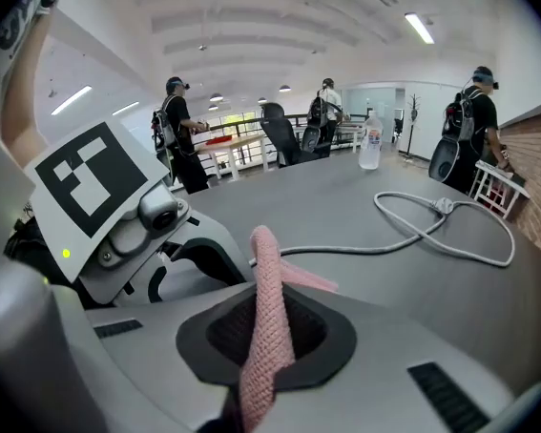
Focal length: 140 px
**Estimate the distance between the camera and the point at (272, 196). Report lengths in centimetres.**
34.7

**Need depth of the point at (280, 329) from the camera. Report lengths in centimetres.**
6.9

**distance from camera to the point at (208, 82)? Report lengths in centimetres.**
329.5

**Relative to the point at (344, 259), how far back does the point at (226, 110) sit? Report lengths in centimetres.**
384.8

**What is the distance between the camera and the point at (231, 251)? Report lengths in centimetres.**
14.2

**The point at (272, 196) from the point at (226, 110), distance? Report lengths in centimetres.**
530.9

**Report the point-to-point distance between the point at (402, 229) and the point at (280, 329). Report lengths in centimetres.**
26.5

